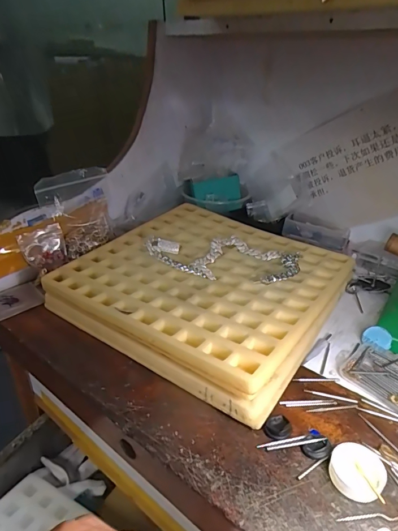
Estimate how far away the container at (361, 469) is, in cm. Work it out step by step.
Opposite edges: (358, 443), (358, 503)
Physical size ≈ 3.8 cm
Size in pixels = 503 - 443 = 60 px
Focal length ≈ 360 px
Depth = focal length · physical size / size in pixels = 360 · 3.8 / 60 = 22.8 cm
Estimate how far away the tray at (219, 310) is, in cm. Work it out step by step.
Opposite edges: (45, 275), (274, 405)
Physical size ≈ 29.7 cm
Size in pixels = √((274 - 45)² + (405 - 275)²) = 263 px
Depth = focal length · physical size / size in pixels = 360 · 29.7 / 263 = 40.7 cm
